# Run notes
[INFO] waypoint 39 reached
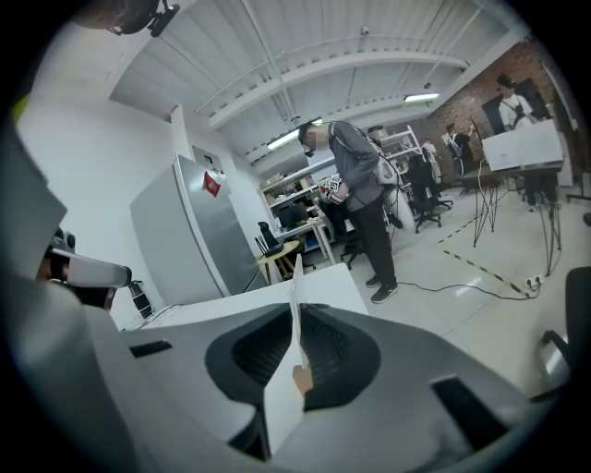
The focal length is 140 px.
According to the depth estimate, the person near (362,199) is 0.87 m from the camera.
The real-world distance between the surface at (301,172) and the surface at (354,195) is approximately 2.44 m.
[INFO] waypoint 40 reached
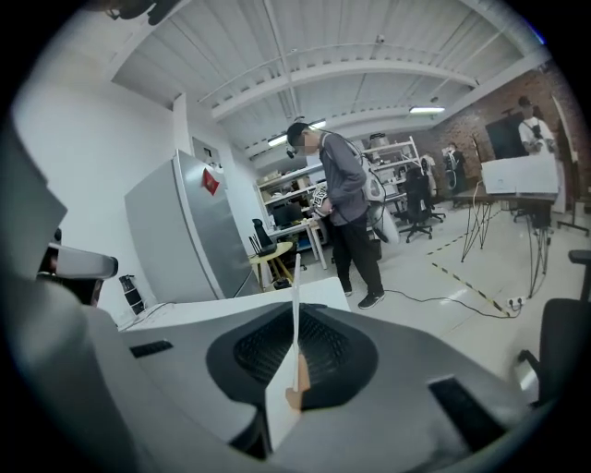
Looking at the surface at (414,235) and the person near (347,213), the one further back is the surface at (414,235).
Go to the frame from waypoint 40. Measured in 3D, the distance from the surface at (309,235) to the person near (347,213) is 1.71 m.
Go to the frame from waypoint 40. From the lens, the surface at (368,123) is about 2.95 m away.
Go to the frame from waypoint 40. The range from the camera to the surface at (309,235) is 2.63 m.
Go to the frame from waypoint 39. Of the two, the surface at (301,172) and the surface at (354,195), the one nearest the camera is the surface at (354,195).
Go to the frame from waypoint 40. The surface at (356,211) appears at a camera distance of 0.91 m.
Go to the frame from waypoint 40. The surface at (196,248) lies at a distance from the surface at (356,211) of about 0.97 m.
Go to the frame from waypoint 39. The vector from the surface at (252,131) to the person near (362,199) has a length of 2.86 m.
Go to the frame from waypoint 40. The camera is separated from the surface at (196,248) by 0.58 m.
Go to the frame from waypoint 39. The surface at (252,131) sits 2.48 m from the camera.
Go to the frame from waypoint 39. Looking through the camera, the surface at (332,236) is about 1.98 m away.
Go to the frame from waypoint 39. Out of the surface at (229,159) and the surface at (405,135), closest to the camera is the surface at (229,159).
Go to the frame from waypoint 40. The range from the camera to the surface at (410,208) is 1.85 m.
